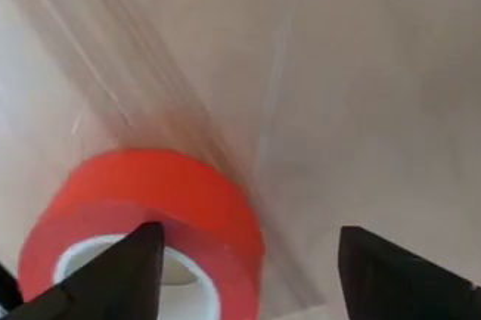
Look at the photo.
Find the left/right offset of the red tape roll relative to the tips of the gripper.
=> 3 centimeters left
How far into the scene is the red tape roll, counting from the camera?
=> 10 centimeters
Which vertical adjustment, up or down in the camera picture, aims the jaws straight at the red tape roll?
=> up
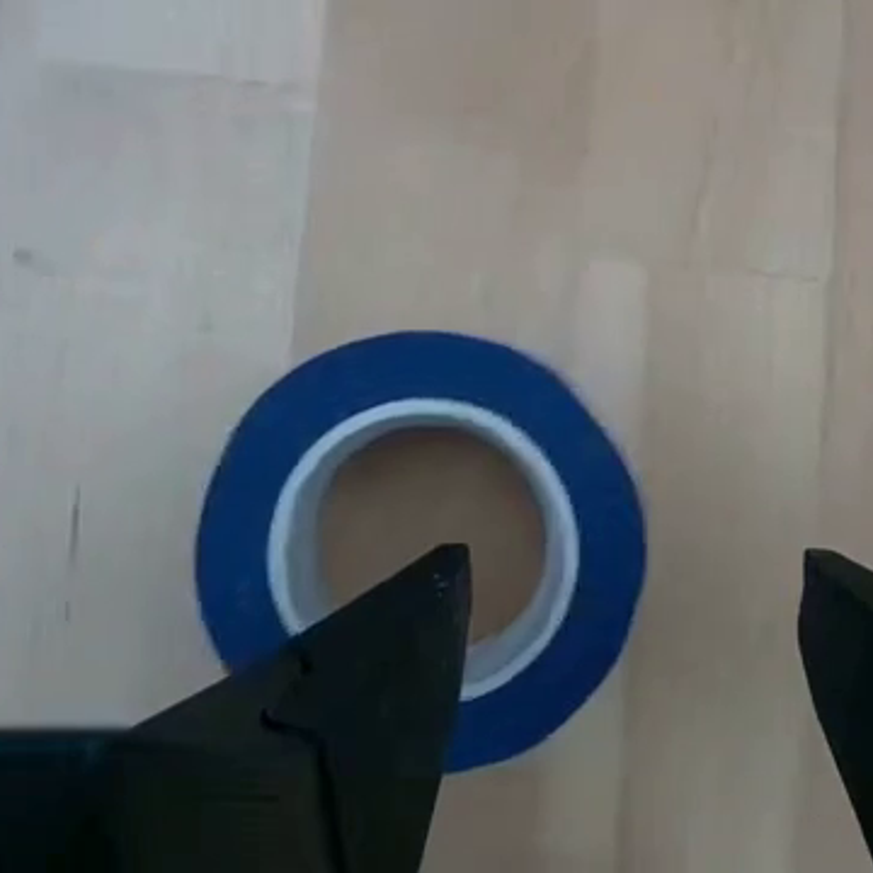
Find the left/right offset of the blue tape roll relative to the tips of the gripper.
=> 2 centimeters left
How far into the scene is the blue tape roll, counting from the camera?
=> 11 centimeters
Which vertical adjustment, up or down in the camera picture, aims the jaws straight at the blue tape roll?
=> up
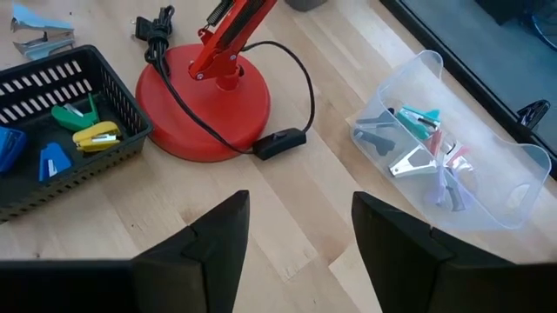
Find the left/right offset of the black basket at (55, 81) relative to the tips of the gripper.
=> 22 centimeters left
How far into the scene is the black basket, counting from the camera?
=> 27 centimeters
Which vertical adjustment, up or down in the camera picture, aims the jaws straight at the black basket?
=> up
